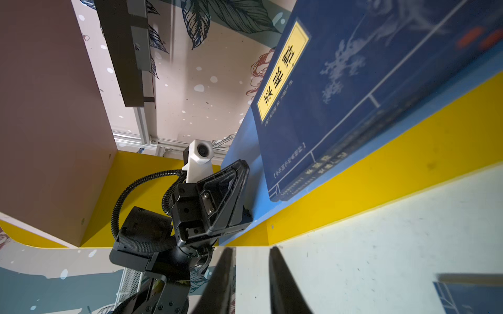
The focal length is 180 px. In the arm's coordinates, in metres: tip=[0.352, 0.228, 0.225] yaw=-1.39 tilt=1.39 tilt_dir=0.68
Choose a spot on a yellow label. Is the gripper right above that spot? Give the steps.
Yellow label: pixel (297, 39)
Spot straight below the gripper: (465, 262)
Error right in the image ≈ 0.043 m, ignoring height (the point only appears left of the landing spot because of the viewpoint)
Error up in the image ≈ 0.153 m
Image right, in the arm's axes = (cos(yaw), sin(yaw)) = (cos(-1.39), sin(-1.39)) = (0.180, -0.984)
Image up, in the arm's axes = (-sin(yaw), cos(yaw)) = (0.984, 0.180)
Move = error right · image right + error up · image up = 0.043 · (0.180, -0.984) + 0.153 · (0.984, 0.180) = (0.158, -0.015) m
Target = tip + move = (0.352, 0.228) + (0.158, -0.015) = (0.510, 0.213) m
Length of the move = √(0.158² + (-0.015)²) = 0.159 m
Lined up (within 0.02 m)? 0.159 ≥ 0.02, so no
